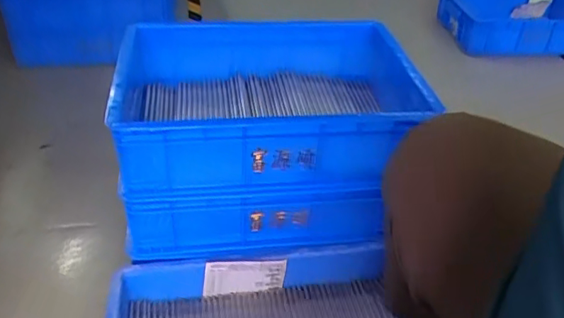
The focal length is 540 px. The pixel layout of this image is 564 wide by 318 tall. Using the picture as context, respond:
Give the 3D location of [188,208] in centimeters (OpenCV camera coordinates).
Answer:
(-11.7, 6.1, 66.8)

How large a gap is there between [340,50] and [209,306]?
40.9 centimetres

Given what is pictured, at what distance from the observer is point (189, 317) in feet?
2.28

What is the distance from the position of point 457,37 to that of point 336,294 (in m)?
1.01

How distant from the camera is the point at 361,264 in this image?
739mm

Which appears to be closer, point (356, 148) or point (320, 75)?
point (356, 148)

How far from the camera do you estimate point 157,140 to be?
59.6 cm

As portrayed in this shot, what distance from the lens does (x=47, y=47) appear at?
1.16m

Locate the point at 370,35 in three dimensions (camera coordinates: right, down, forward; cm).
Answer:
(12.7, -17.7, 76.7)

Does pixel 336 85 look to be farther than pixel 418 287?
Yes

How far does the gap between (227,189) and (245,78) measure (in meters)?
0.23

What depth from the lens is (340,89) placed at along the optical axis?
2.674 ft

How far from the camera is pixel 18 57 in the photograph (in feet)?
3.82

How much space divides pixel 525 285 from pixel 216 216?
0.47 metres

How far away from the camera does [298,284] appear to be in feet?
2.42

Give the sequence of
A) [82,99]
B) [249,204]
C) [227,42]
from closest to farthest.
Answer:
1. [249,204]
2. [227,42]
3. [82,99]

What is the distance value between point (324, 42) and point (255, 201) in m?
0.27

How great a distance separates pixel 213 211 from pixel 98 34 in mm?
635

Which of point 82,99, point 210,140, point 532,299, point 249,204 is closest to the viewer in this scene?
point 532,299

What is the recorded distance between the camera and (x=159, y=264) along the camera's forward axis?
68.5 cm

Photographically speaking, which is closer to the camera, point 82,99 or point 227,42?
point 227,42

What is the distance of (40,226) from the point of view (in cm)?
91.5

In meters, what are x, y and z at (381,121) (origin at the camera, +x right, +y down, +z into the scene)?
(0.116, -0.044, 0.625)
